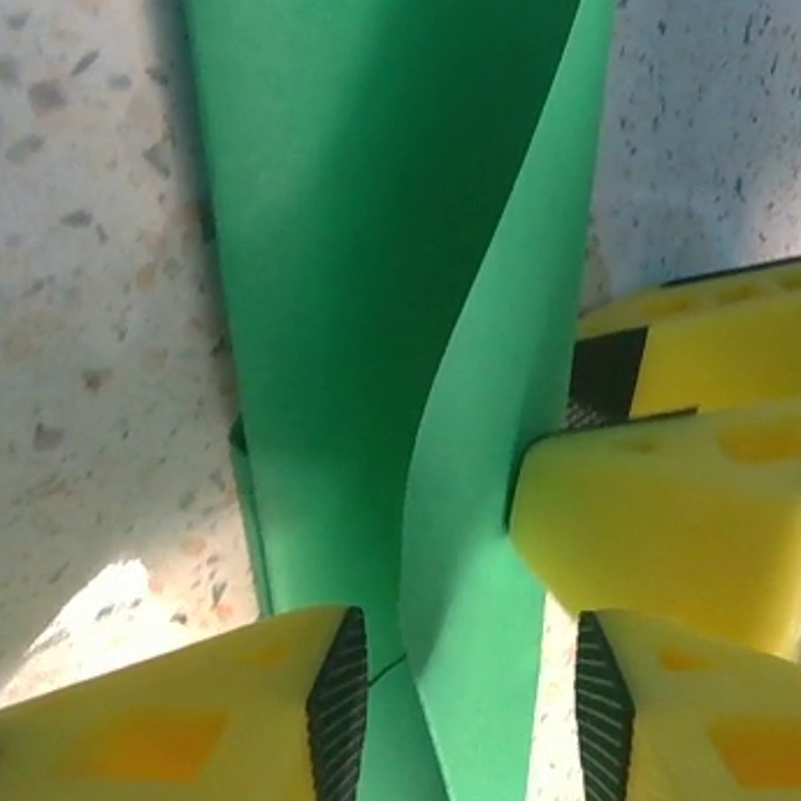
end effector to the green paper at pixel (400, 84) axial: 4 centimeters
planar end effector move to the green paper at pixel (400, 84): left 1 centimeter, up 5 centimeters
